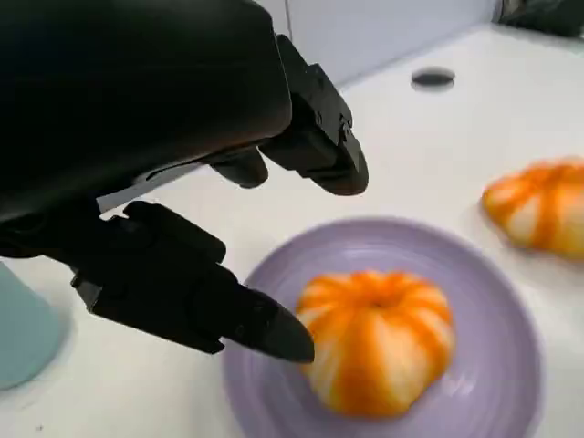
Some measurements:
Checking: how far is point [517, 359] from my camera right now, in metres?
0.217
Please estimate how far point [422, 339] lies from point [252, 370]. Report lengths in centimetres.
11.1
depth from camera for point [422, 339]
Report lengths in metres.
0.194
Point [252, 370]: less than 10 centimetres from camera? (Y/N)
N.
